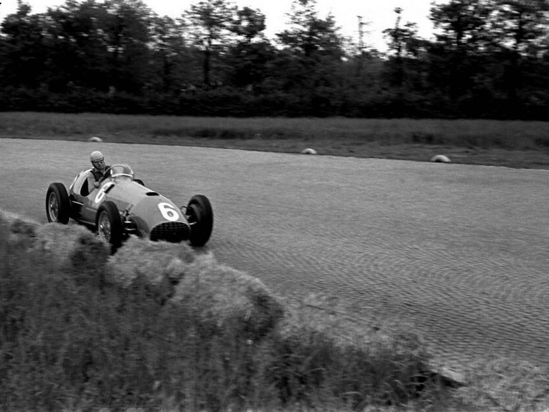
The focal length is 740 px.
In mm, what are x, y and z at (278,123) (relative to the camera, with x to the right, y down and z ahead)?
(188, -4321, 38656)

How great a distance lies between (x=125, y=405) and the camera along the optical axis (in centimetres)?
429

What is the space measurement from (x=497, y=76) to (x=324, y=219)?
38952 mm

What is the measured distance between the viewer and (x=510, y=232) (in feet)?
34.0

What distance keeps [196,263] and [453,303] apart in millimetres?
2413

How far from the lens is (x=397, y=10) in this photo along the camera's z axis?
5437 cm

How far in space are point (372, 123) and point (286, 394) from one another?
33997mm

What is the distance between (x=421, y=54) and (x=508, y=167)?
115 feet

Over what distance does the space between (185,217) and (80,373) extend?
4.43 meters

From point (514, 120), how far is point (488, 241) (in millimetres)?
30391

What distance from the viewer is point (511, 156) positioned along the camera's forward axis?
2262 centimetres

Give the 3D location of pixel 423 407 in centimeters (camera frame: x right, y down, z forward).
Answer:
(86, 116, 428)

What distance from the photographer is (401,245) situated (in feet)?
31.0

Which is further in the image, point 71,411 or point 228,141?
point 228,141

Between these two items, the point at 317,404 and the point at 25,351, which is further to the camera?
the point at 25,351

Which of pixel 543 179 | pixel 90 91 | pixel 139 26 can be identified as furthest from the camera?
pixel 139 26

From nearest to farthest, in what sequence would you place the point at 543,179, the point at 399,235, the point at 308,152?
the point at 399,235, the point at 543,179, the point at 308,152

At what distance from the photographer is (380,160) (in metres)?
21.1

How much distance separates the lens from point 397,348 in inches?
195

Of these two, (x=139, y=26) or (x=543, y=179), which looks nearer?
(x=543, y=179)

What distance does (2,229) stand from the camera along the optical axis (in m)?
8.93

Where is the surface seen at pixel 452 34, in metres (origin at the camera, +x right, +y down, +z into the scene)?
(12.18, -11.69, 50.51)

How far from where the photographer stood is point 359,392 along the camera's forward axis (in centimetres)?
436
